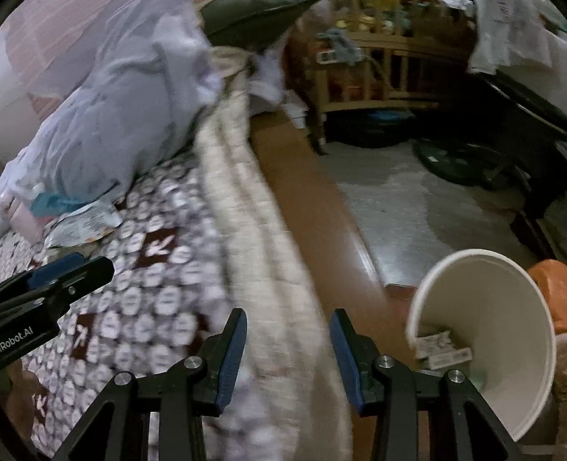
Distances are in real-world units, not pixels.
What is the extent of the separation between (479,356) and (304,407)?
0.436 metres

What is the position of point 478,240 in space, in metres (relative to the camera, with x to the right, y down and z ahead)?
(0.689, 0.016, 0.658)

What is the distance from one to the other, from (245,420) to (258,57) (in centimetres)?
47.3

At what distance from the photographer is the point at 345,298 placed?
0.166m

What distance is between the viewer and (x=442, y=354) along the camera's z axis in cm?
33.9

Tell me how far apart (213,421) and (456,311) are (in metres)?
0.417

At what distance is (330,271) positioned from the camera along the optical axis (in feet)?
0.598

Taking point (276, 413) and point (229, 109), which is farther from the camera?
point (229, 109)

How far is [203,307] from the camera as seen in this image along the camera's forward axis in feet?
0.574

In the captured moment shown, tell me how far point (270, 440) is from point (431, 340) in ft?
1.335

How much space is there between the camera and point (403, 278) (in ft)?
2.080

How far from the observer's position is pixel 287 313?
138mm

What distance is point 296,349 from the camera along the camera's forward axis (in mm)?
125

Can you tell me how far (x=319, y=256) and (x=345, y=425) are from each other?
0.127 metres

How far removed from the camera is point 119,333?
0.175 meters

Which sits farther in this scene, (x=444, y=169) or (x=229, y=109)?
(x=444, y=169)

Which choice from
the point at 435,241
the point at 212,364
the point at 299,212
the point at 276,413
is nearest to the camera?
the point at 212,364

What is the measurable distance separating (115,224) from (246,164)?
20.6 centimetres

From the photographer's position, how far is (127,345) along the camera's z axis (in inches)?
6.62

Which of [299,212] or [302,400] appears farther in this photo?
[299,212]

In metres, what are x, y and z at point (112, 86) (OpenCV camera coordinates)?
(-0.231, -0.204, 0.227)

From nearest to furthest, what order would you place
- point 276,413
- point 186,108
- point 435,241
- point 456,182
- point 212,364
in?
point 212,364, point 276,413, point 186,108, point 435,241, point 456,182

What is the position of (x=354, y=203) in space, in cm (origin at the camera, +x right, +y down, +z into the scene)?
(24.9, -9.6, 83.0)
